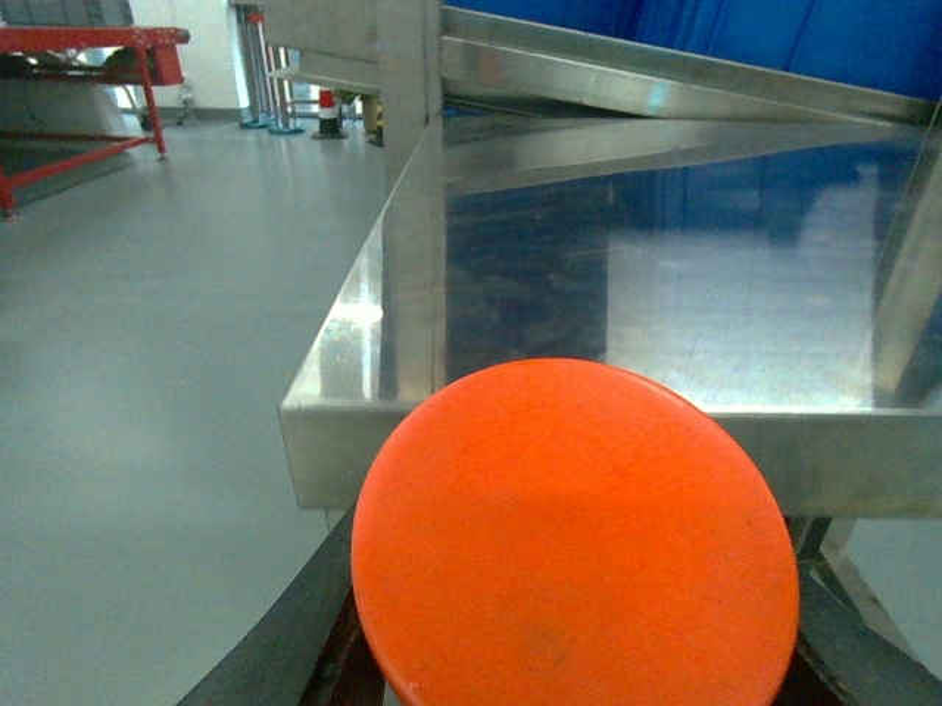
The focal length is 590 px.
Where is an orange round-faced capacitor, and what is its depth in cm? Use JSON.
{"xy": [576, 528], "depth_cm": 6.2}
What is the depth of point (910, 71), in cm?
70.4
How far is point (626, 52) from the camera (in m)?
0.668
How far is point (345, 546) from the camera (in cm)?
7.3
